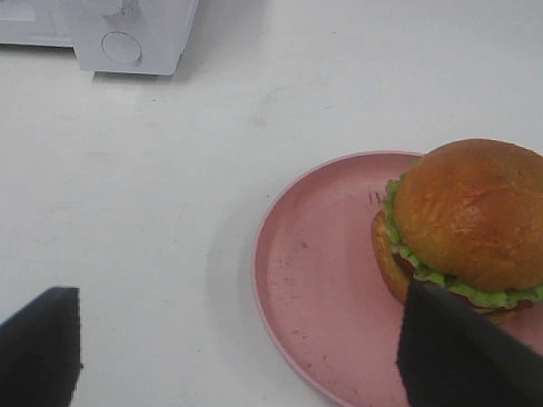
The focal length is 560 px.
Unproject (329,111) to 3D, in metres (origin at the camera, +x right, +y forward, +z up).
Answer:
(0.053, 0.509, 0.084)

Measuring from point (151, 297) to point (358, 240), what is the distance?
15.6 centimetres

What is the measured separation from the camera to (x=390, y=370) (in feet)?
1.180

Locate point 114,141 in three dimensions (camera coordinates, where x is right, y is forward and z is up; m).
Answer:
(-0.139, 0.484, 0.055)

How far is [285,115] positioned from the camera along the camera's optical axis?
1.659ft

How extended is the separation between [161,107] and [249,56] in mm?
111

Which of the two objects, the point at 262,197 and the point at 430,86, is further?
the point at 430,86

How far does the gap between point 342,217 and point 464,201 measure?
125mm

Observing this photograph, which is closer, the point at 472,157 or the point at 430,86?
the point at 472,157

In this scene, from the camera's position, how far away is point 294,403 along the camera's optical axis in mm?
350

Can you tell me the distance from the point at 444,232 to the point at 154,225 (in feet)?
0.715

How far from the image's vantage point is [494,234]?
12.18 inches

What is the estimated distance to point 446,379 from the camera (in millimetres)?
102

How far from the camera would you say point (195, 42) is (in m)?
0.571

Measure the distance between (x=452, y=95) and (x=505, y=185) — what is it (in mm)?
235

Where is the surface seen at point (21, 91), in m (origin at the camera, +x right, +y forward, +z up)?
(-0.241, 0.523, 0.108)

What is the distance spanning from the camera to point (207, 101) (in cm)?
51.6

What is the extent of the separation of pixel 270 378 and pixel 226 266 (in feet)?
0.287

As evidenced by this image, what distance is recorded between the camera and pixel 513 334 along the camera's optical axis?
366 millimetres

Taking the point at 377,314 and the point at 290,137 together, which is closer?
the point at 377,314

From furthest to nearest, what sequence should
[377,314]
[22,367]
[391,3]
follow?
[391,3], [377,314], [22,367]

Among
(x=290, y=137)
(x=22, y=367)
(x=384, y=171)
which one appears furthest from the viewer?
(x=290, y=137)

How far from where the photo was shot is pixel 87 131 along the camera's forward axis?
0.491m
